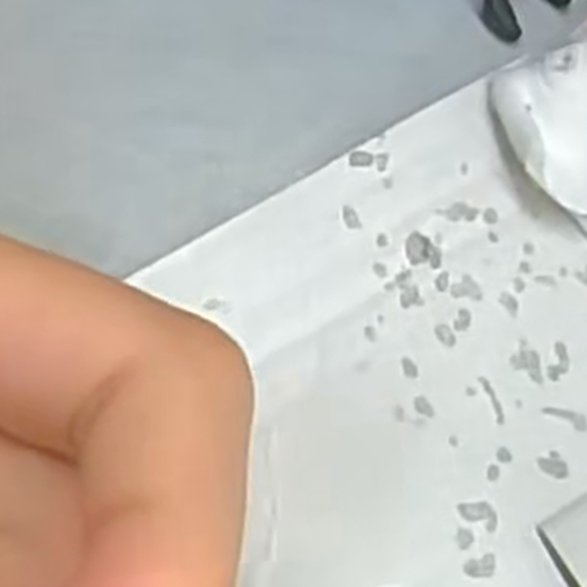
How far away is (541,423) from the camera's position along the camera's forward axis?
190 millimetres

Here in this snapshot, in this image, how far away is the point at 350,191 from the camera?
20.5cm

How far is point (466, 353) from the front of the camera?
0.19m

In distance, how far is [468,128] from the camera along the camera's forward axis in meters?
0.21

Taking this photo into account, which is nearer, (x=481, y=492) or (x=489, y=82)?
(x=481, y=492)

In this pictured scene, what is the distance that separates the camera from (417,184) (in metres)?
0.20

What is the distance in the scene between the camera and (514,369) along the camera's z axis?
193 millimetres

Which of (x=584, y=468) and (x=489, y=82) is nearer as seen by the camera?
(x=584, y=468)

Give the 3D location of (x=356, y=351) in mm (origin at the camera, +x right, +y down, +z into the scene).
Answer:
(10, 9, 197)

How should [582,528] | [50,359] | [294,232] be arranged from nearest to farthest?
[50,359] < [582,528] < [294,232]

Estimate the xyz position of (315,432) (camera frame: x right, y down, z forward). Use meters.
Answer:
(0.004, 0.022, 0.192)

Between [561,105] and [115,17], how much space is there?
8.4cm

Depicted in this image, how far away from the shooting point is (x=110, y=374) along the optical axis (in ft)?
0.38

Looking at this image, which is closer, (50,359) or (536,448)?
(50,359)

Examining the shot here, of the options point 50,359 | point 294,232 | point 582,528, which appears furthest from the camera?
point 294,232

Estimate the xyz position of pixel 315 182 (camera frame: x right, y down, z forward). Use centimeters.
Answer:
(0.4, -1.9, 20.6)

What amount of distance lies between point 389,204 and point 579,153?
3.3 cm

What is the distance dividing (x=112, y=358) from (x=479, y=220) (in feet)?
0.33

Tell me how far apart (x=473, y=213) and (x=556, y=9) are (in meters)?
0.04

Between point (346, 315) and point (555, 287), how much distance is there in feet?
0.11

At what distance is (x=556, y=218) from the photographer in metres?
0.20

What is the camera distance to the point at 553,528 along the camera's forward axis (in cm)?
18.2
